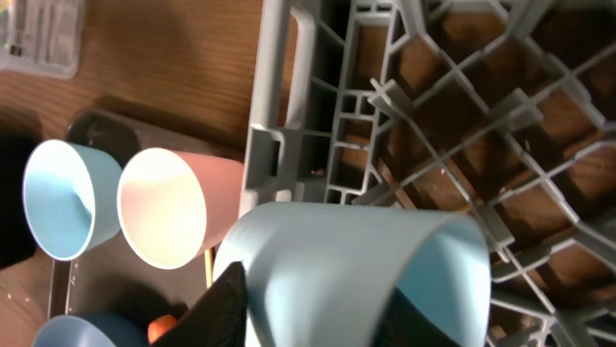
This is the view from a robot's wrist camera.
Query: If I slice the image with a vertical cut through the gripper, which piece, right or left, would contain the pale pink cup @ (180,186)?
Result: Left
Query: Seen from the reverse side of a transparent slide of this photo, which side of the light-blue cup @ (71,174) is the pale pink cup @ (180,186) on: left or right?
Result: Left
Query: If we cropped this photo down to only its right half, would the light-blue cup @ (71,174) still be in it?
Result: No
